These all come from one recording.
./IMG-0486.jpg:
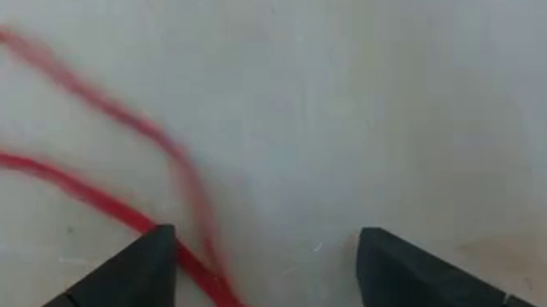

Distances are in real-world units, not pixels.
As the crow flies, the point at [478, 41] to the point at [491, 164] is 0.03 meters.
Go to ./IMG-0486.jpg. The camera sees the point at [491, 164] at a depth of 0.12 meters.
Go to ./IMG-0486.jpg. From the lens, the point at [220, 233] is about 0.11 meters away.
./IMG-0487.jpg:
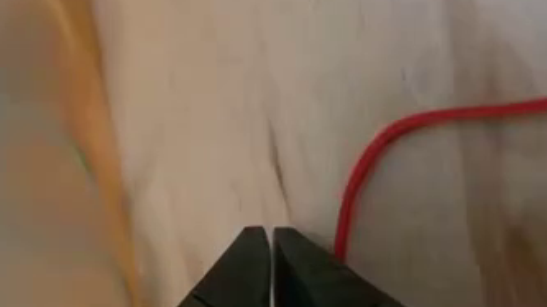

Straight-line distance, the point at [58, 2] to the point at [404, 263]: 0.11 meters.
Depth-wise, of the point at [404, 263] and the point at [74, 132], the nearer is the point at [404, 263].
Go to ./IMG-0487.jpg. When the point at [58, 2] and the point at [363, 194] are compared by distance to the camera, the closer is the point at [363, 194].
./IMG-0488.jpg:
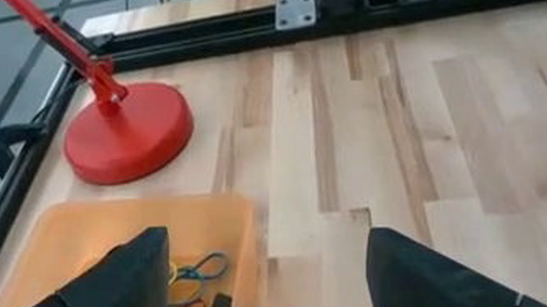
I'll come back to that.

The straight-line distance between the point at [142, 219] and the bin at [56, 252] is 0.08 meters.
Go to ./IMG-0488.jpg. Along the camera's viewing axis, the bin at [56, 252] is 0.45 meters out.
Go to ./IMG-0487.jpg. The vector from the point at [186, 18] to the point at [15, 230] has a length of 0.06 meters.
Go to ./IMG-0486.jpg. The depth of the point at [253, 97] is 0.12 meters.
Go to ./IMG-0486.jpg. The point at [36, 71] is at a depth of 0.11 meters.
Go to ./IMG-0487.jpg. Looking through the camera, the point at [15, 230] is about 0.12 meters away.
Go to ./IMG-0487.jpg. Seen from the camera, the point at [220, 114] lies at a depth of 0.12 meters.
